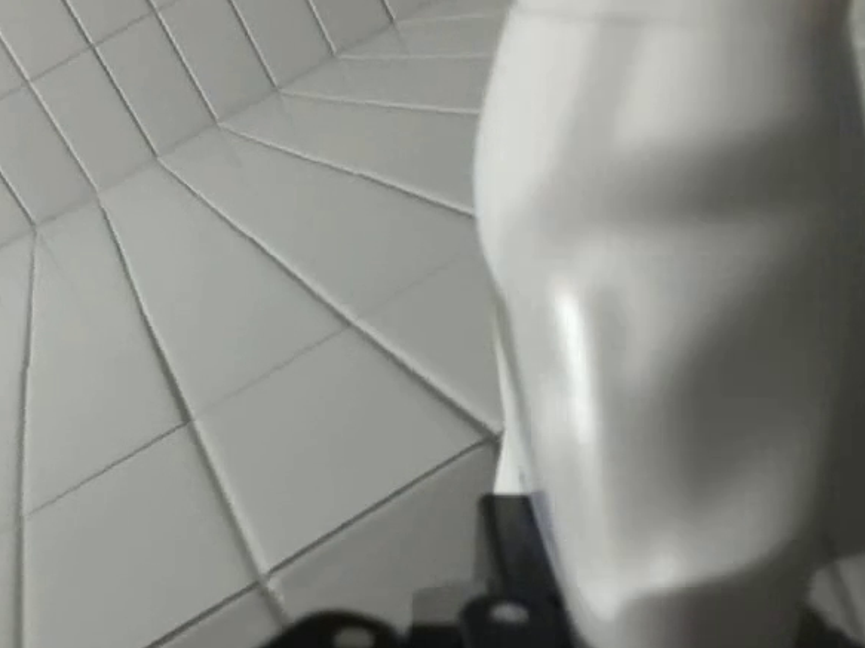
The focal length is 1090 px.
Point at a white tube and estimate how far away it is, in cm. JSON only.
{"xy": [668, 150], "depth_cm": 11.4}
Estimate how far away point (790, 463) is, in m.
0.121
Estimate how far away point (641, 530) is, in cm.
12.3
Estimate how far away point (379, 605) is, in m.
0.281
